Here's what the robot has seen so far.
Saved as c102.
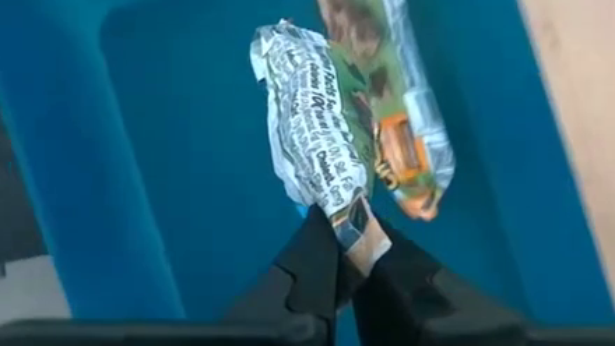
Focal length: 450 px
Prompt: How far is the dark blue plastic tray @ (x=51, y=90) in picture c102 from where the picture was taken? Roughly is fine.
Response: Approx. 189 mm

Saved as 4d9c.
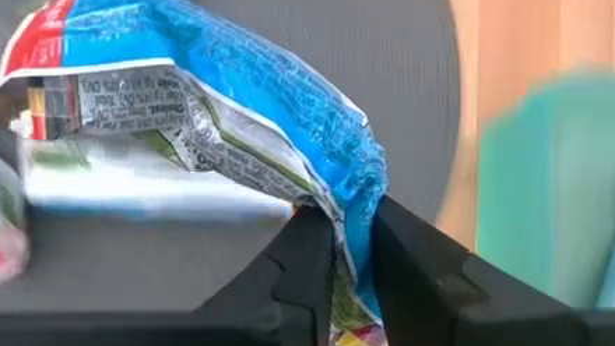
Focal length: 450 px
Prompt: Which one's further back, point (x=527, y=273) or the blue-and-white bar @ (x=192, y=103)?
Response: Point (x=527, y=273)

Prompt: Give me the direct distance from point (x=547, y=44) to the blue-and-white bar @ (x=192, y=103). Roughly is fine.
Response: Approx. 237 mm

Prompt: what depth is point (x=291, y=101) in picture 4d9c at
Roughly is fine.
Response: Approx. 86 mm

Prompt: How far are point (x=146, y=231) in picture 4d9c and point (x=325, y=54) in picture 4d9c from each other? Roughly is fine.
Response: Approx. 126 mm

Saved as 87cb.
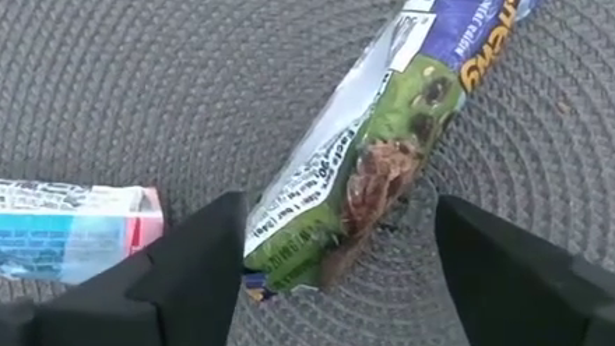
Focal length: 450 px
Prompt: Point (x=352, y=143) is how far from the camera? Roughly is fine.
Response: Approx. 120 mm

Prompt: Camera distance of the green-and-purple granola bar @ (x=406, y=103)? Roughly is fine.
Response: Approx. 119 mm

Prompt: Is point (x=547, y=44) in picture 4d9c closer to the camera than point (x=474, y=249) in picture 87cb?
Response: No

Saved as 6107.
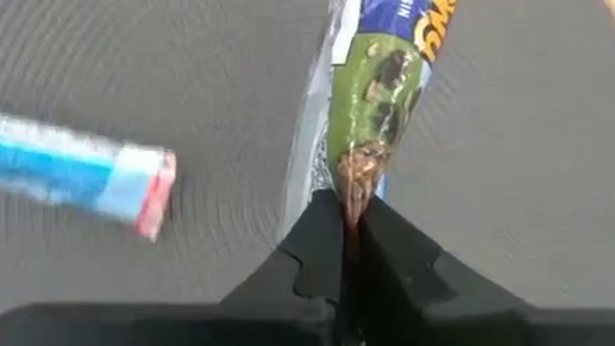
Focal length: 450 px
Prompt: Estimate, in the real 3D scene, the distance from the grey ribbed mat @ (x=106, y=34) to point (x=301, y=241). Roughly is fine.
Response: Approx. 171 mm

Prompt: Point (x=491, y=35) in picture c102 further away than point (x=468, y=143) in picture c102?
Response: No

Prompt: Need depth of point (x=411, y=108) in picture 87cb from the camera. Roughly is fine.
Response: Approx. 119 mm

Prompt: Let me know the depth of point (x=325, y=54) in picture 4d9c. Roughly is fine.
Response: Approx. 234 mm

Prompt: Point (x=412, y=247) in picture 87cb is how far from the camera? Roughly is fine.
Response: Approx. 144 mm

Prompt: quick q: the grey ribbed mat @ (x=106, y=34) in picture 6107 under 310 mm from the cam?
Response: Yes

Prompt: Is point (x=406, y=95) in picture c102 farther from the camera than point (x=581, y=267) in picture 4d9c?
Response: No

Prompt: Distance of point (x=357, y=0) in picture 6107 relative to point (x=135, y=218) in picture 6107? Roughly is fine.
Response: Approx. 141 mm

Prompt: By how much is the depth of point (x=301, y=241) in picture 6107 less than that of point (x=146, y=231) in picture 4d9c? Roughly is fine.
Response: 141 mm

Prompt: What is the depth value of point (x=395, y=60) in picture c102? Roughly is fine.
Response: Approx. 189 mm

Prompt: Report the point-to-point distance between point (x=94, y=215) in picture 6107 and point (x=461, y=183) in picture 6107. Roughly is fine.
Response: Approx. 176 mm

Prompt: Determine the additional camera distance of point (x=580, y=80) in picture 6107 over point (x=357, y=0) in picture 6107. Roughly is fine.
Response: Approx. 140 mm

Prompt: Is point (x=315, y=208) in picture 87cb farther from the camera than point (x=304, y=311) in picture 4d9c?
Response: Yes

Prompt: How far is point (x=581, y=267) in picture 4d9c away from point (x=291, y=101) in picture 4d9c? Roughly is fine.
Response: Approx. 227 mm

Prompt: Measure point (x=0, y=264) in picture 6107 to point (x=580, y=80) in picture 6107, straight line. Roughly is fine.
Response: Approx. 296 mm

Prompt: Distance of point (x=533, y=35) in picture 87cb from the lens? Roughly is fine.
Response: Approx. 141 mm

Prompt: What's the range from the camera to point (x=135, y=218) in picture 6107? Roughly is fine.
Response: Approx. 195 mm

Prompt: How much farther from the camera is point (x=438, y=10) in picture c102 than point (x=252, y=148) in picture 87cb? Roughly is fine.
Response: 58 mm

